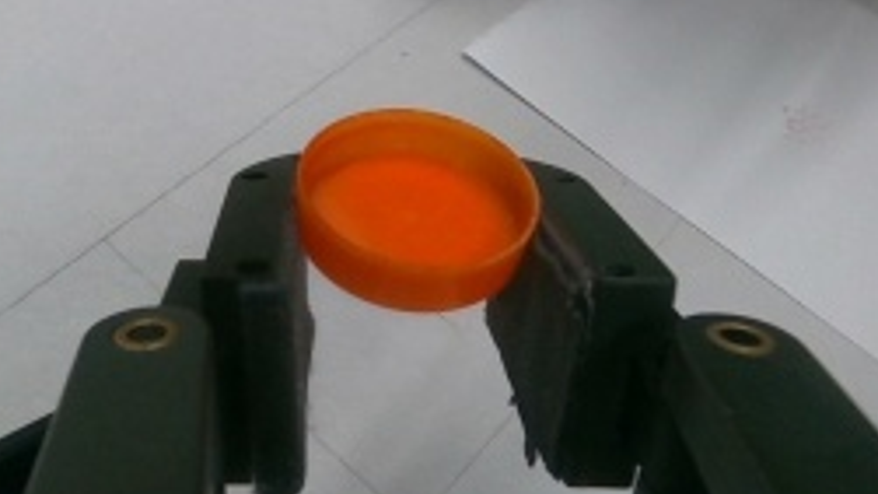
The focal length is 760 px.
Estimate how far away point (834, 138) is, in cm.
19.7
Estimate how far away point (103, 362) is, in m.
0.07
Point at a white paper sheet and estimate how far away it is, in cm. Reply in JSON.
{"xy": [813, 138], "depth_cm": 19.6}
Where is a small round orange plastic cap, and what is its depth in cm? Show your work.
Location: (414, 215)
Endpoints: (299, 210), (540, 210)
Span in the image = 540 - 299 = 241 px
Actual span: about 3.2 cm
Distance = focal length * actual span / span in the image = 760 * 3.2 / 241 = 10.1 cm
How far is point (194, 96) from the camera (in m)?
0.20
